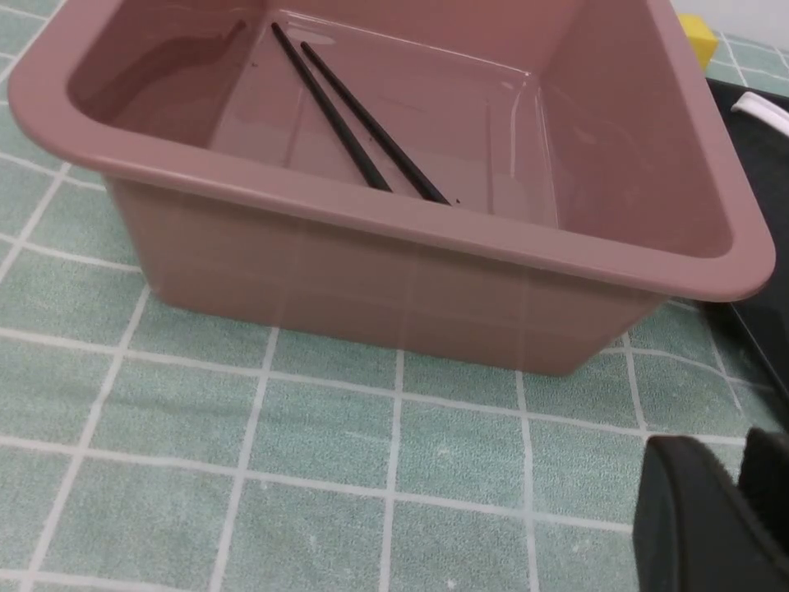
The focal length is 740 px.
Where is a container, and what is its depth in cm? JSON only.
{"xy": [397, 215], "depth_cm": 20.3}
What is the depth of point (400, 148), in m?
0.373
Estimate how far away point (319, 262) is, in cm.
23.2
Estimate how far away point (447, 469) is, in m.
0.253
